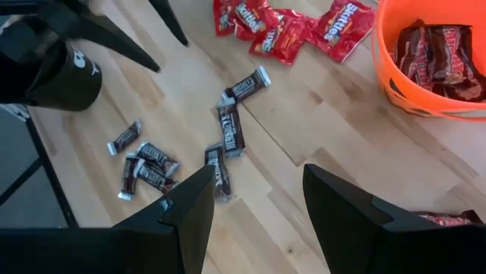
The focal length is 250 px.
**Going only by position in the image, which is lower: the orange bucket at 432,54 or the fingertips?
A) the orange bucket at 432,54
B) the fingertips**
B

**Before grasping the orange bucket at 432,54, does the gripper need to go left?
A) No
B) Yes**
A

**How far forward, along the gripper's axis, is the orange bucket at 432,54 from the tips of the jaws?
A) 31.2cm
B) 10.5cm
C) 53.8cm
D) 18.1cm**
D

